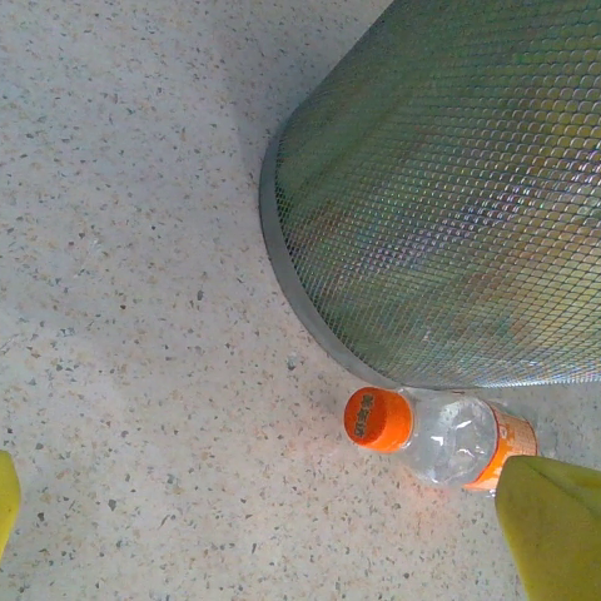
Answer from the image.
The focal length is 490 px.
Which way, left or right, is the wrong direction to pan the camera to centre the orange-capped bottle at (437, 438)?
left
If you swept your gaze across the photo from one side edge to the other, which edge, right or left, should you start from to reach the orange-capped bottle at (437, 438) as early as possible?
right
